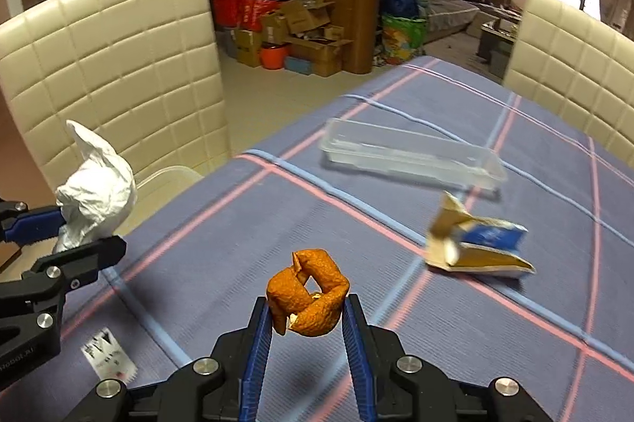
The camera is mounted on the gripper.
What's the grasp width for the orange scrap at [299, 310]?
The width of the orange scrap at [299, 310] is 29 millimetres.
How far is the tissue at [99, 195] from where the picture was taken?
The distance between the lens and the tissue at [99, 195] is 131 millimetres.
